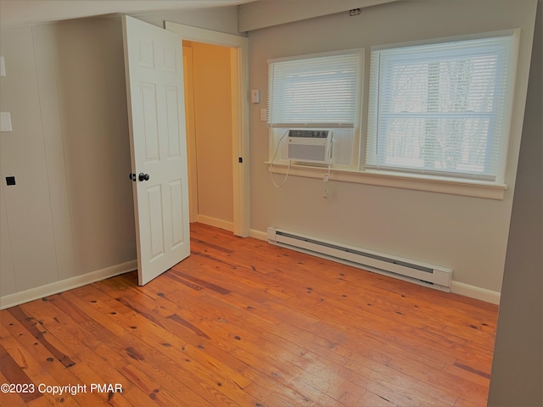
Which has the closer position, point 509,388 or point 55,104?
point 509,388

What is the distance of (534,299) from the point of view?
1.04 metres

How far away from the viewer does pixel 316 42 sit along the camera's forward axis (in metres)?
3.57

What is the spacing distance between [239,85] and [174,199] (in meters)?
1.45

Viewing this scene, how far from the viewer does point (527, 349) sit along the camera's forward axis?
1.08m

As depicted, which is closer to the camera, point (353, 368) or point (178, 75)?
point (353, 368)

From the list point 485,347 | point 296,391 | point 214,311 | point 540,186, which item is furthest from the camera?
point 214,311

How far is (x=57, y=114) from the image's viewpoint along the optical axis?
9.45 feet

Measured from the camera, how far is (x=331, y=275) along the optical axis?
3.39m

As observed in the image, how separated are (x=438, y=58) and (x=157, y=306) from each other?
2.73 m

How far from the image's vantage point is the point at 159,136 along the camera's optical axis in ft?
10.6

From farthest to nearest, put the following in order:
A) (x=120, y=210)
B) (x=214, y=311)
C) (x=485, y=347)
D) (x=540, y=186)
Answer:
(x=120, y=210), (x=214, y=311), (x=485, y=347), (x=540, y=186)

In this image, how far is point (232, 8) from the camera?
12.8 feet

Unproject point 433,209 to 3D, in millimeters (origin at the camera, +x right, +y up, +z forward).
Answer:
(1259, -50, 3068)

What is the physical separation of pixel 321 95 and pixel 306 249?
1492mm

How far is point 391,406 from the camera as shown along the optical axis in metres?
1.85

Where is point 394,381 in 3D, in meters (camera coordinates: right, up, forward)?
(0.64, -0.92, 2.03)

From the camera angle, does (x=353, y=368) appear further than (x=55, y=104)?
No

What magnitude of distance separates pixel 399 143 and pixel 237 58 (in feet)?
6.37

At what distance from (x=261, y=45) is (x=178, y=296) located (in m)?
2.58

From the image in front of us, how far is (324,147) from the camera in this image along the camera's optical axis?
3.58 meters

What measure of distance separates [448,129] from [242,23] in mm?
2295

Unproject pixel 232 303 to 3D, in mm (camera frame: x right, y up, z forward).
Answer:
(-288, -734, 2875)
